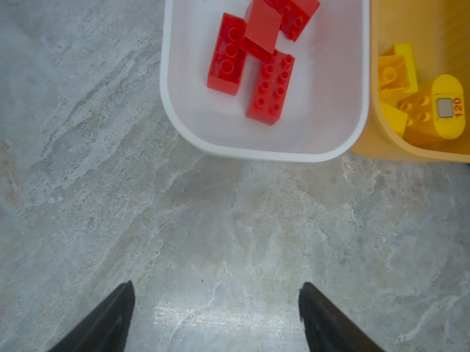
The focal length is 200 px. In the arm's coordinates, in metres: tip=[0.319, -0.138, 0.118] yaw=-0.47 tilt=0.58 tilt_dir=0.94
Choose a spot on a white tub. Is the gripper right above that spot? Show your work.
White tub: pixel (259, 155)
Spot straight below the gripper: (202, 246)
Error right in the image ≈ 0.037 m
Error up in the image ≈ 0.073 m
Image right, in the arm's axes = (cos(yaw), sin(yaw)) = (cos(-0.47), sin(-0.47)) = (0.892, -0.453)
Image up, in the arm's axes = (-sin(yaw), cos(yaw)) = (0.453, 0.892)
Move = error right × image right + error up × image up = 0.037 × (0.892, -0.453) + 0.073 × (0.453, 0.892) = (0.066, 0.048) m
New position = tip + move = (0.319, -0.138) + (0.066, 0.048) = (0.385, -0.090) m
Length of the move = √(0.066² + 0.048²) = 0.082 m
Lined up (within 0.02 m)? 0.082 ≥ 0.02, so no
